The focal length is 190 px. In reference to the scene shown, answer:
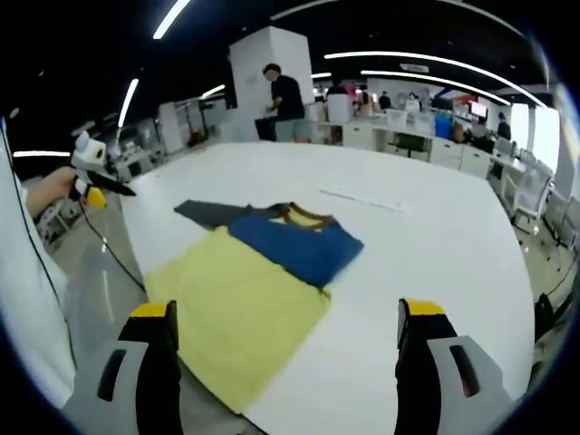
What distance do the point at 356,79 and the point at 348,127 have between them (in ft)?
16.41

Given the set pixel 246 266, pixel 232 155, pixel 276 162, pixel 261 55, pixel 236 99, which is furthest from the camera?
pixel 236 99

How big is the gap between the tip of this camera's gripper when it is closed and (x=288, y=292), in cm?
20.4

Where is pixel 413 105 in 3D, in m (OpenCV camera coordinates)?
(3.738, -3.313, 4.023)

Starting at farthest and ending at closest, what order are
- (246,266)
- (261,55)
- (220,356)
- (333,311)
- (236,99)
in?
(236,99)
(261,55)
(246,266)
(333,311)
(220,356)

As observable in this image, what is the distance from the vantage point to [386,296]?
0.28 metres

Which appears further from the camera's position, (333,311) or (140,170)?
(140,170)

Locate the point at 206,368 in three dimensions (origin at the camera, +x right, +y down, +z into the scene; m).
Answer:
(-0.119, 0.223, 0.201)

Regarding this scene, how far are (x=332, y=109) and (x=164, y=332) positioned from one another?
9.050 feet

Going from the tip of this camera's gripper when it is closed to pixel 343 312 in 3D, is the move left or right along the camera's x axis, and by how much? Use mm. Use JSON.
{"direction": "right", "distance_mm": 78}

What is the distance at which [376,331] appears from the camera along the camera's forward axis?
22.8 centimetres

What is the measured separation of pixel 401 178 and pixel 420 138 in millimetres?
2704

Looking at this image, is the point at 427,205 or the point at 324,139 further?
the point at 324,139

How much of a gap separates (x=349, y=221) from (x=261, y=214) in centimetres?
24.2

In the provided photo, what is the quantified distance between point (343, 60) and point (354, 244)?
6.88 m

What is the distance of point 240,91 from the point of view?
9.505 ft

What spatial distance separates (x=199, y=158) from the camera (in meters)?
1.44

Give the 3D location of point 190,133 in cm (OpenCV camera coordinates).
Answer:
(-328.5, -288.6, 554.6)

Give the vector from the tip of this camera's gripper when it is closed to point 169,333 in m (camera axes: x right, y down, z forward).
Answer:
(-0.066, -0.001, -0.062)

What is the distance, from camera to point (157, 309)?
0.08 meters

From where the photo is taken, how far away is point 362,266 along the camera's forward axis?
1.124ft

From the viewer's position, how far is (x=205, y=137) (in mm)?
5903

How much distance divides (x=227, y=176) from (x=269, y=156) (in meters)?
0.33

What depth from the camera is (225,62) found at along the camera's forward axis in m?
2.81

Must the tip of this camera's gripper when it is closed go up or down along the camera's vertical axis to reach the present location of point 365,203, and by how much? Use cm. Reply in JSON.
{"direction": "up", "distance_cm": 9.8}

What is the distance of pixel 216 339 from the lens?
245mm

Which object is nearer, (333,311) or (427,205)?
(333,311)
